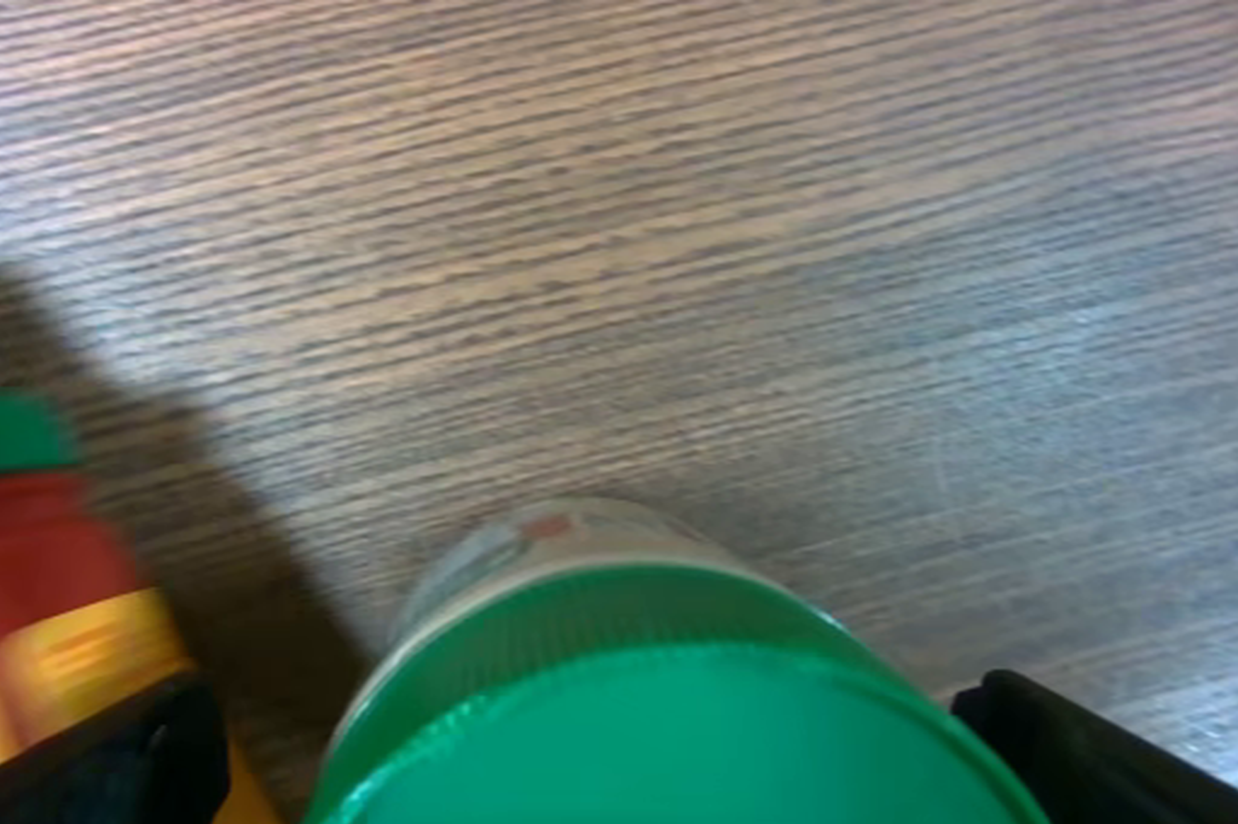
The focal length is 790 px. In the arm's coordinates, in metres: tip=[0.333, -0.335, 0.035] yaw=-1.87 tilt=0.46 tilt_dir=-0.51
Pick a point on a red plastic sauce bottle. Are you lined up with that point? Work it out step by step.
Red plastic sauce bottle: pixel (1, 629)
Spot straight below the gripper: (570, 625)
Offset right in the picture ≈ -0.076 m
Offset up in the picture ≈ 0.008 m
Picture right, in the arm's axes = (cos(yaw), sin(yaw)) = (cos(-1.87), sin(-1.87)) = (-0.295, -0.956)
Picture up, in the arm's axes = (-sin(yaw), cos(yaw)) = (0.956, -0.295)
Move = offset right × picture right + offset up × picture up = -0.076 × (-0.295, -0.956) + 0.008 × (0.956, -0.295) = (0.030, 0.070) m
Target = tip + move = (0.333, -0.335) + (0.030, 0.070) = (0.363, -0.265) m
Length of the move = √(0.030² + 0.070²) = 0.076 m
Lined up (within 0.02 m)? 0.076 ≥ 0.02, so no
